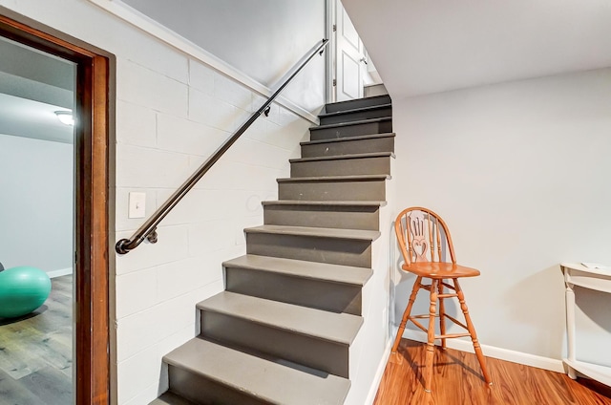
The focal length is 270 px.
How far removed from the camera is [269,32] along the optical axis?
2279 millimetres

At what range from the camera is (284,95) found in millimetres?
2455

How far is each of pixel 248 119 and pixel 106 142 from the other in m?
0.89

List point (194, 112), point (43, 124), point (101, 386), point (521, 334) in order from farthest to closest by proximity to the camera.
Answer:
point (43, 124) > point (521, 334) > point (194, 112) > point (101, 386)

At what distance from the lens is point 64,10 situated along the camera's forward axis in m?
1.02

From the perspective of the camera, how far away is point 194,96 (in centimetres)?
156

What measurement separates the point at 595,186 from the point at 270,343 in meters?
2.25

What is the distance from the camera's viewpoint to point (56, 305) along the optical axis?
335 centimetres

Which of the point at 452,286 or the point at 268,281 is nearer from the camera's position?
the point at 268,281

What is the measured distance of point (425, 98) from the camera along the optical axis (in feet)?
7.26

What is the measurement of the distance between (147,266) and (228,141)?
818 millimetres

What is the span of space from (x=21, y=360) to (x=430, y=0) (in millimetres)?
3630

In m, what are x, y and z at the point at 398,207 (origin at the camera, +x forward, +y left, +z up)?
(2.29, -0.78, -0.04)

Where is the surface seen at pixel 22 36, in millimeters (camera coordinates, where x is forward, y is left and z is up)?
(972, 1010, 591)

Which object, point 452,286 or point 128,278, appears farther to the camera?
point 452,286

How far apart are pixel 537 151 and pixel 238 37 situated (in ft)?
7.33

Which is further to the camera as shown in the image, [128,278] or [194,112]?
[194,112]

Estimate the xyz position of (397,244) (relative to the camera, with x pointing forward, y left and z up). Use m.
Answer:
(2.28, -0.77, -0.35)

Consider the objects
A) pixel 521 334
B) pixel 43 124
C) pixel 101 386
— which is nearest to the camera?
pixel 101 386

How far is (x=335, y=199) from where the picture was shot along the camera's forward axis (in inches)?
82.8

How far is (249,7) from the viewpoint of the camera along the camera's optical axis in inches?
80.0

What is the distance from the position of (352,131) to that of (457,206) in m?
1.15

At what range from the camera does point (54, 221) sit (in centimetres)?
472
